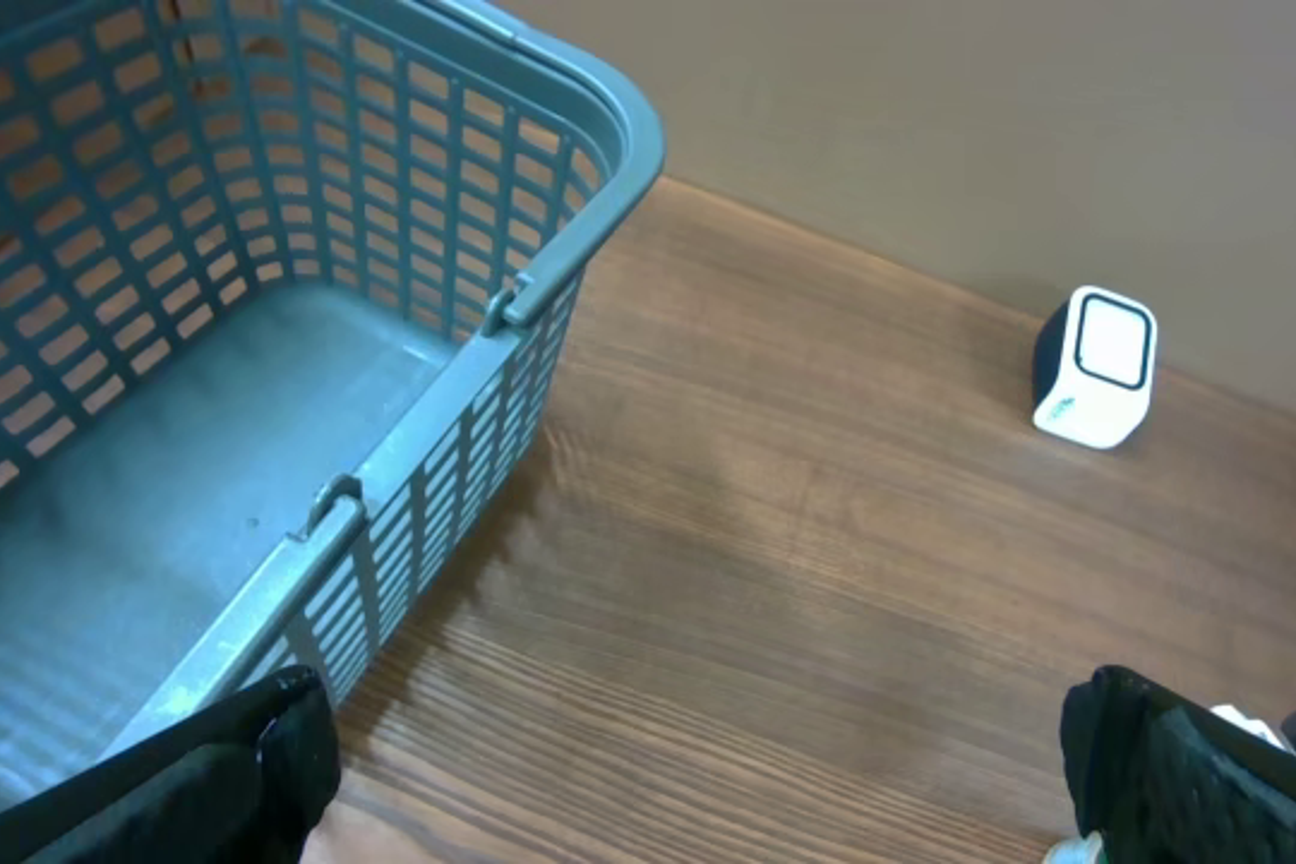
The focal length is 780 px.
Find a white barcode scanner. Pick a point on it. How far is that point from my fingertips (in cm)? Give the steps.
Where the fingertips would meet: at (706, 708), depth ≈ 9.5 cm
White barcode scanner: at (1098, 344), depth ≈ 70.1 cm
Forward = object depth - fingertip depth = 70.1 - 9.5 = 60.6 cm
Right of the fingertips ≈ 34.8 cm
Down from the fingertips ≈ -11.4 cm
Total distance = √(forward² + right² + down²) = √(60.6² + 34.8² + (-11.4)²) = 70.8 cm
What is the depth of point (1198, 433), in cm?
78.1
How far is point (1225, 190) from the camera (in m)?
0.669
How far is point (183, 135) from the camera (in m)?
0.477
